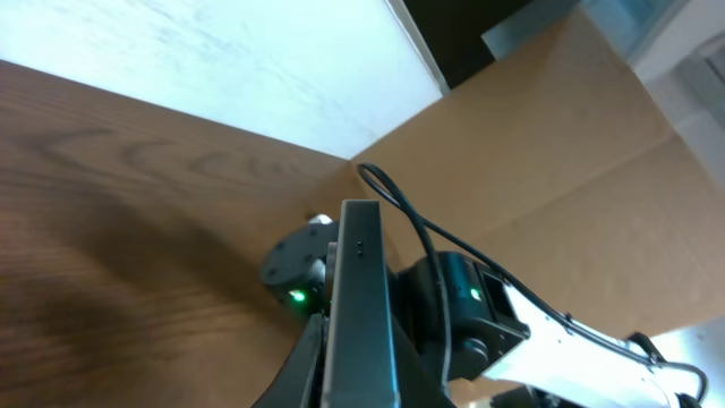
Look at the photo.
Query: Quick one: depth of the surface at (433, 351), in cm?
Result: Its depth is about 23.0 cm.
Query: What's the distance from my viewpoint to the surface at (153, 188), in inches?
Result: I'd say 18.3 in.
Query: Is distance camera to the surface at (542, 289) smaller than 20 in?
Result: no
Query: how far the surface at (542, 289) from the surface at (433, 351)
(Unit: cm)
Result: About 86.2 cm.
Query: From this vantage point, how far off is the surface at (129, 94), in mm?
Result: Looks like 508 mm.
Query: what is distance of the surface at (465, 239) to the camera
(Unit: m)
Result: It's roughly 1.053 m from the lens.
